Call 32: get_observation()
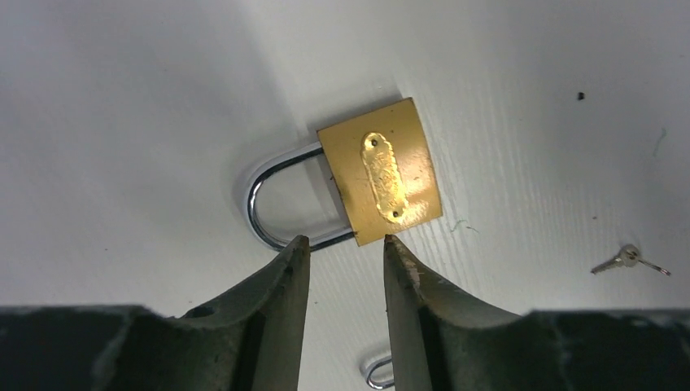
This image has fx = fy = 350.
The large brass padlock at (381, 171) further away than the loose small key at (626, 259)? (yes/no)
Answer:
No
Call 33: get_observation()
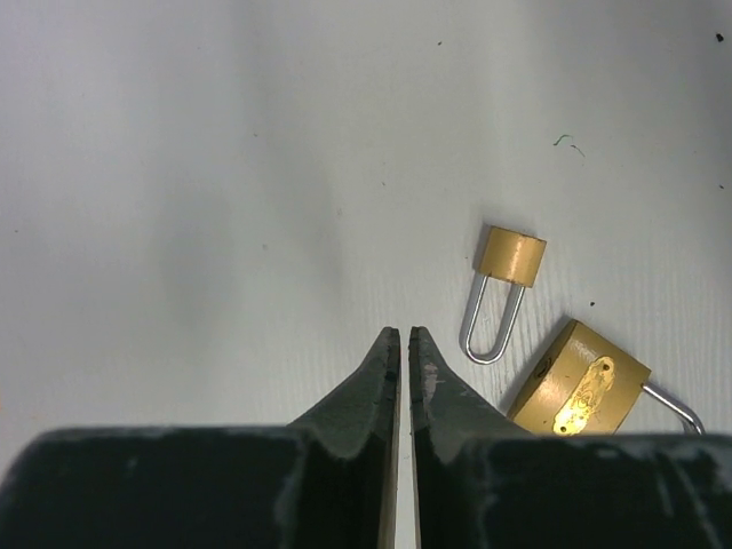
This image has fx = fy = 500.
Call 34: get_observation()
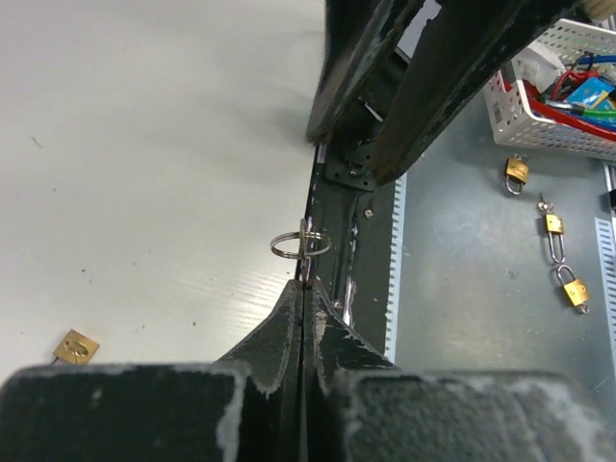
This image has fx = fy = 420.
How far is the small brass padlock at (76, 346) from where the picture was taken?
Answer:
385 mm
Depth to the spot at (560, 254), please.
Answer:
610 mm
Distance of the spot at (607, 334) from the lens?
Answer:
586 mm
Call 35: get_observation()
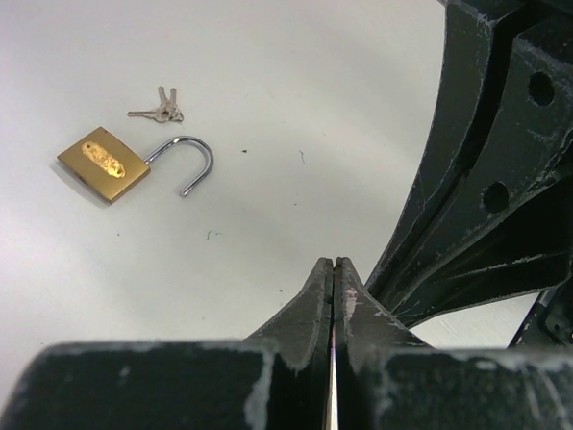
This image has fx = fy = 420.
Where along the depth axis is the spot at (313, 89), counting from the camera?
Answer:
513 mm
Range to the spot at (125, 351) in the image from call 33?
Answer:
274 mm
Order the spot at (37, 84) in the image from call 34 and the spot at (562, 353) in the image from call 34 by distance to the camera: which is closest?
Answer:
The spot at (37, 84) in the image from call 34
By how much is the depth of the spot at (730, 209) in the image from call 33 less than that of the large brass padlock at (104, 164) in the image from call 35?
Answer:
166 mm
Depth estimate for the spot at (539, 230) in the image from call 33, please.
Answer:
259 mm
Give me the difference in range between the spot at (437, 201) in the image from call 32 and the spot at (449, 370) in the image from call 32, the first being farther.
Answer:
132 mm
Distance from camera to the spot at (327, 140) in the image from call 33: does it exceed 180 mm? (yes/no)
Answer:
Yes
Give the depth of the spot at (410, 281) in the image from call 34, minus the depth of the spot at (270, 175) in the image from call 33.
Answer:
258 mm
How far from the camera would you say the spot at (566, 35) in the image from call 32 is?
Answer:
185 mm
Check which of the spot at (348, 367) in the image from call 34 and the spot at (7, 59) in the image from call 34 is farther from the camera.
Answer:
The spot at (7, 59) in the image from call 34
